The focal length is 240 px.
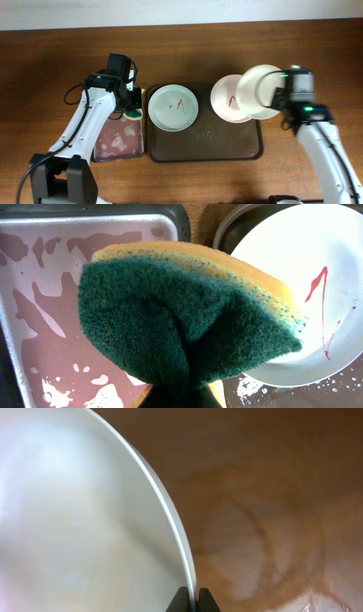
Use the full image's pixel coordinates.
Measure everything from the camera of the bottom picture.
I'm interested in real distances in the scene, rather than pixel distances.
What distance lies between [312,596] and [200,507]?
16.1cm

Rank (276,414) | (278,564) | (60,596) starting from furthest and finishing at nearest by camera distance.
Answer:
1. (276,414)
2. (278,564)
3. (60,596)

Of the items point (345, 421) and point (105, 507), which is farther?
point (345, 421)

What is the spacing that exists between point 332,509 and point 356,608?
11.9 cm

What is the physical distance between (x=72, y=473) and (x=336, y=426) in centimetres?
35.3

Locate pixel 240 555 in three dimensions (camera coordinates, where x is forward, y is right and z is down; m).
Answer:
(0.264, 0.067, 0.051)

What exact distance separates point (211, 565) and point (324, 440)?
23.3 cm

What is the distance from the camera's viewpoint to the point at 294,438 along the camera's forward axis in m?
0.311

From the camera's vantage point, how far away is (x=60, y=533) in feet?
0.454

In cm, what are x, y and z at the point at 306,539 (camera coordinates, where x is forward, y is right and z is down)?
(27.6, 14.9, 3.5)

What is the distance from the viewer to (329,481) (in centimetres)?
29.9

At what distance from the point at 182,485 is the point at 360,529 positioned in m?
0.230

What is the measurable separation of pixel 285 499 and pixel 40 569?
0.260 metres

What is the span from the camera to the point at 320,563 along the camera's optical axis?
0.269 m

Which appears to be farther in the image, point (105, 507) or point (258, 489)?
point (258, 489)

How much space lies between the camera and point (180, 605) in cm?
7.6

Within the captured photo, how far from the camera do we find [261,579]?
0.259 metres

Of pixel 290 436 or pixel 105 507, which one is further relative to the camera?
pixel 290 436

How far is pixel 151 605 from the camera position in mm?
124

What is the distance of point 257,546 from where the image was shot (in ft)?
0.880

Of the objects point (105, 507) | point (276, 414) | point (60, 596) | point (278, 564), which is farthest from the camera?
point (276, 414)

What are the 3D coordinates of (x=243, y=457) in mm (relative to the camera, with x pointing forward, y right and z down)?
(297, 78, -66)

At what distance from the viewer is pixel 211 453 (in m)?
0.294
